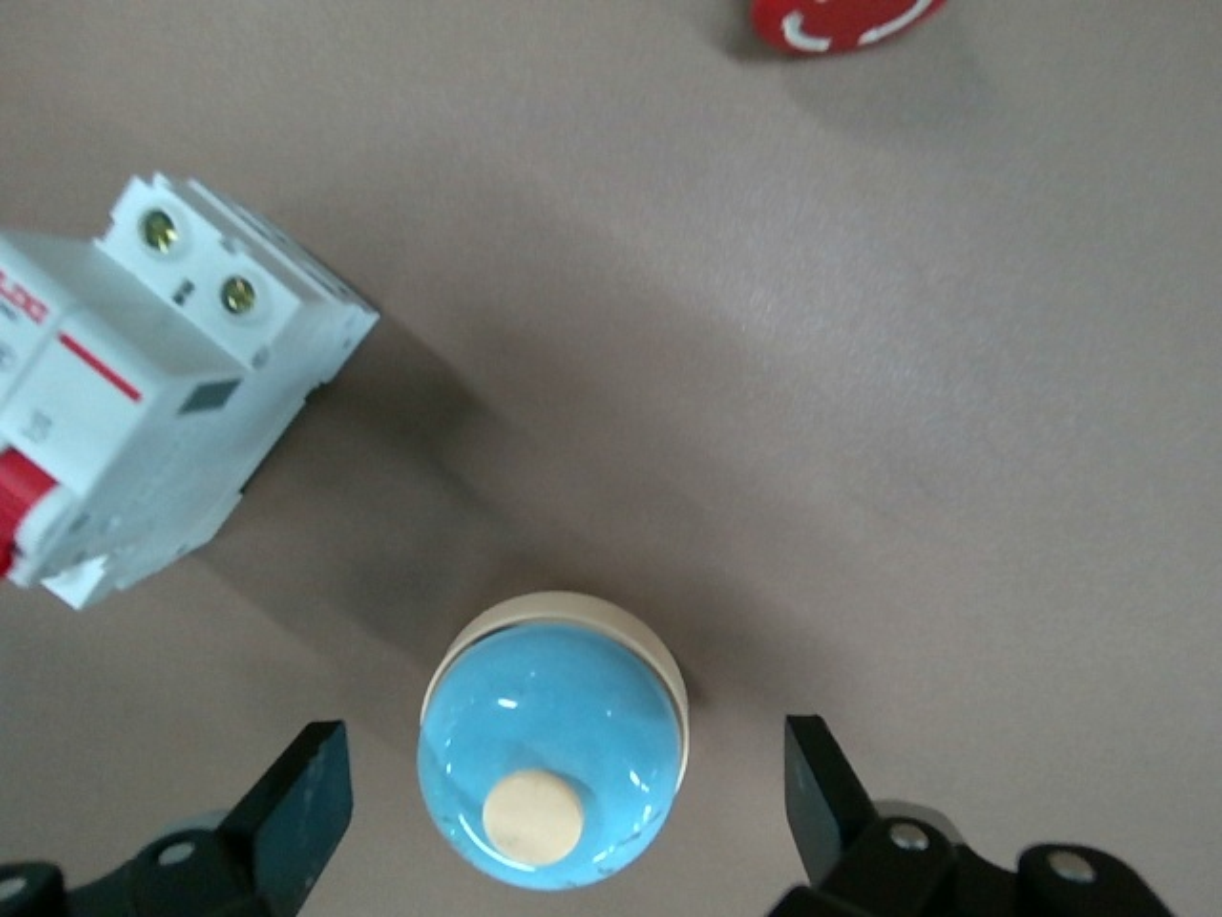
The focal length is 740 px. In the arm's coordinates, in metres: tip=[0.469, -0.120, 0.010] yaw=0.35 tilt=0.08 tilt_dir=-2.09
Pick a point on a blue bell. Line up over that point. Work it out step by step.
Blue bell: at (550, 736)
Where the gripper would land: (566, 730)
Gap right in the image ~ -0.001 m
Gap up in the image ~ 0.009 m
Image right, in the arm's axes = (cos(yaw), sin(yaw)) = (cos(0.35), sin(0.35)) = (0.939, 0.343)
Image up, in the arm's axes = (-sin(yaw), cos(yaw)) = (-0.343, 0.939)
Move = gap right * image right + gap up * image up = -0.001 * (0.939, 0.343) + 0.009 * (-0.343, 0.939) = (-0.004, 0.008) m
Goal = tip + move = (0.469, -0.120) + (-0.004, 0.008) = (0.465, -0.112) m
Distance to move = sqrt((-0.004)**2 + 0.008**2) = 0.009 m
Lined up before moving (within 0.02 m)? 0.009 < 0.02, so yes
